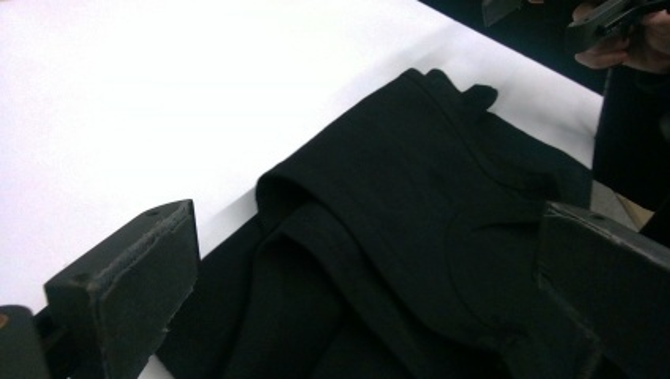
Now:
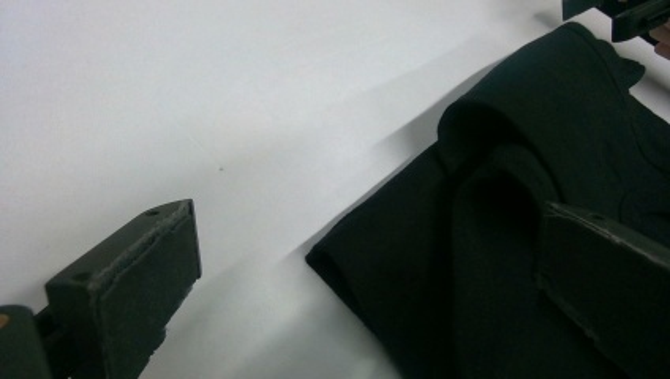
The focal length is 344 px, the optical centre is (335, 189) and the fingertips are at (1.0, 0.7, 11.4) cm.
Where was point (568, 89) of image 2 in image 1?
[387, 136]
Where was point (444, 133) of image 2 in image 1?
[262, 200]
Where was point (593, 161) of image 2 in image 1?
[412, 196]
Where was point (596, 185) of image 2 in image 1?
[415, 216]
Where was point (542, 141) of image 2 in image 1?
[337, 195]
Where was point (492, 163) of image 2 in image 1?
[280, 226]
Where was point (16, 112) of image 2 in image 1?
out of view
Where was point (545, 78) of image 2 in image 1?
[362, 132]
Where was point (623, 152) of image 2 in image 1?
[458, 177]
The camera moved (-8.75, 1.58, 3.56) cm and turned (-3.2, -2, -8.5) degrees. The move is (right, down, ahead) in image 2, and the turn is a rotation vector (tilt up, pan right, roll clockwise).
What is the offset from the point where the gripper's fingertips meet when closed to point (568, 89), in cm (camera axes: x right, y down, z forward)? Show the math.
Match in image 1: (387, 136)
Lens distortion: small
With the camera's turn undone = (387, 136) rotated by (3.2, 2, 8.5) degrees = (409, 125)
Parallax in x = 409 - 568 = -159 px
Pixels from centre = 409 - 335 = 74 px
Depth = (focal length · move right - pixels from centre · move ahead) / parallax = (344 · (-8.75) - 74 · 3.56) / (-159) = (-3010 - 263.44) / (-159) = -3273.44 / (-159) = 20.6 cm
Right of the camera ≈ 14.1 cm
Down from the camera ≈ -6.1 cm
From the fingertips = (right, down, depth) - fingertips = (14.1, -6.1, 20.6) - (1.0, 0.7, 11.4) = (13.1, -6.8, 9.2) cm
If I closed now, would that point be between the fingertips? no
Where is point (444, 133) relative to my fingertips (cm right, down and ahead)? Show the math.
Match in image 1: (262, 200)
Lens distortion: small
With the camera's turn undone = (262, 200) rotated by (3.2, 2, 8.5) degrees = (275, 171)
Parallax in x = 275 - 444 = -169 px
Pixels from centre = 275 - 335 = -60 px
Depth = (focal length · move right - pixels from centre · move ahead) / parallax = (344 · (-8.75) - (-60) · 3.56) / (-169) = (-3010 - (-213.6)) / (-169) = -2796.4 / (-169) = 16.5 cm
Right of the camera = (x - centre x) · depth / focal length = (444 - 335) · 16.5 / 344 = 5.2 cm
Down from the camera = (y - centre y) · depth / focal length = (133 - 189) · 16.5 / 344 = -2.7 cm
From the fingertips = (right, down, depth) - fingertips = (5.2, -2.7, 16.5) - (1.0, 0.7, 11.4) = (4.2, -3.4, 5.1) cm
If I closed now, would that point be between the fingertips? no
